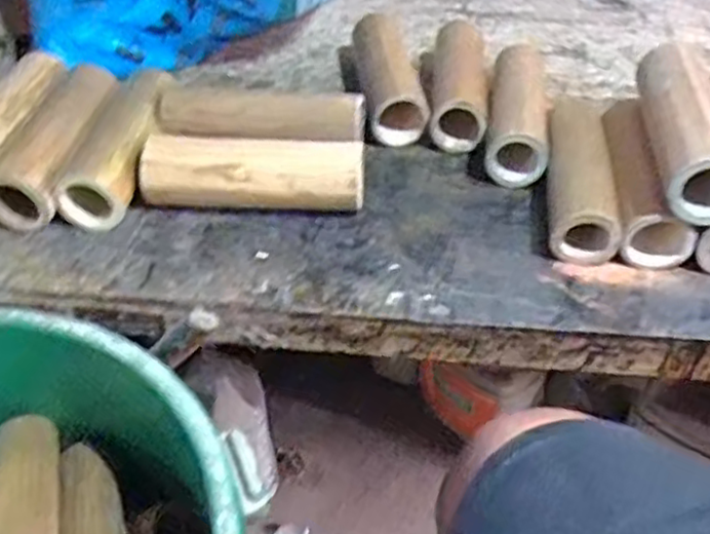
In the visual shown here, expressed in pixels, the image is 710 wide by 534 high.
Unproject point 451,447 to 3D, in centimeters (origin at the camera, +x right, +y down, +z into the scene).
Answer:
(14.4, 26.7, 108.1)

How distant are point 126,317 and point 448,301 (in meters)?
0.25

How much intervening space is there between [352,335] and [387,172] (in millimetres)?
171

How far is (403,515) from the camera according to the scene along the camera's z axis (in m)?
1.01

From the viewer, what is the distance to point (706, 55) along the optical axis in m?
0.87

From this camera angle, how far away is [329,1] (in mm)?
916

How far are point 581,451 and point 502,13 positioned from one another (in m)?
0.66

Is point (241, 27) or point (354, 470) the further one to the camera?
point (354, 470)

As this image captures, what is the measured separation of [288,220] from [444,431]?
0.59 m

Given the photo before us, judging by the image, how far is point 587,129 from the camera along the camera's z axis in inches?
25.18

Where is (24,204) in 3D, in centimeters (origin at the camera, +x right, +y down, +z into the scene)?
(-26.4, -4.9, 58.0)

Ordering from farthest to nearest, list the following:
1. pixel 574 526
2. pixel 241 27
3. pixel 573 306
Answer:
pixel 241 27 > pixel 573 306 > pixel 574 526

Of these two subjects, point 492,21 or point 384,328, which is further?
point 492,21

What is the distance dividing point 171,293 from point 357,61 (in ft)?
1.18

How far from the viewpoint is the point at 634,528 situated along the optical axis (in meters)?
0.38

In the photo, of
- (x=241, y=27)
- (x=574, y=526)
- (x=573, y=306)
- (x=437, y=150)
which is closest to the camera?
(x=574, y=526)

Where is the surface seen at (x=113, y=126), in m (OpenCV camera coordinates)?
(-0.213, -0.123, 0.641)

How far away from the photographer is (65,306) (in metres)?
0.56

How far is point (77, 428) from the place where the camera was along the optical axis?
0.60 metres

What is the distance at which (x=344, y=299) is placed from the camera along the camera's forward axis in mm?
540

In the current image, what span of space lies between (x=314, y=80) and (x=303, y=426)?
0.53m

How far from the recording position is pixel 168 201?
23.48 inches

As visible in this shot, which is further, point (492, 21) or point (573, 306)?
point (492, 21)
